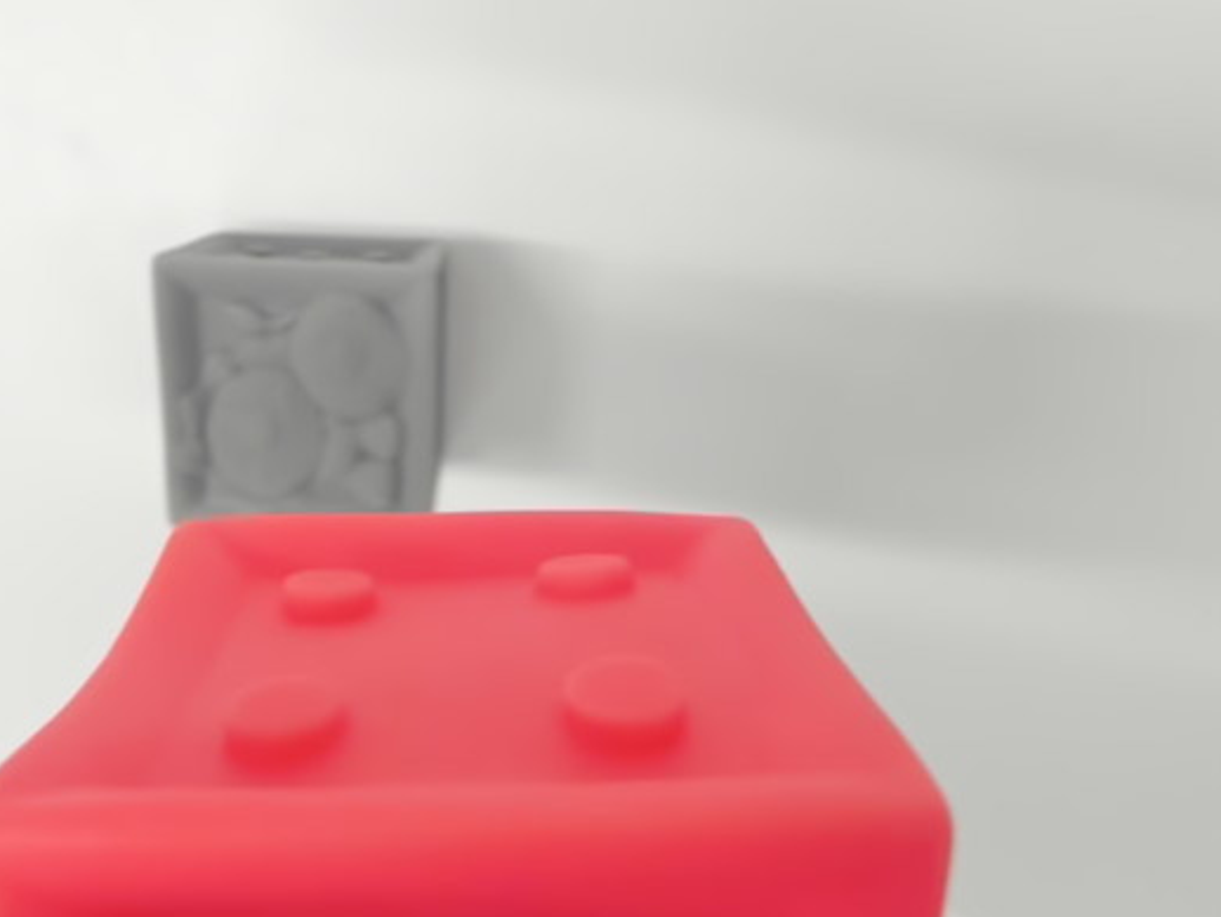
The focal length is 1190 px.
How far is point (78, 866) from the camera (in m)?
0.067
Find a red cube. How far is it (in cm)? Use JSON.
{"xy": [274, 899], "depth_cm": 6.8}
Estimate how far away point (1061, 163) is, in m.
0.273
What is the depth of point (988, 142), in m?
0.272
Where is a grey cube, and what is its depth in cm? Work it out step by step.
Position in the image: (300, 342)
Opposite edges: (161, 378), (439, 366)
Size in the image = sqrt((439 - 161)**2 + (378 - 366)**2) = 278 px
Physical size ~ 5.5 cm
Depth = focal length * physical size / size in the image = 1190 * 5.5 / 278 = 23.5 cm
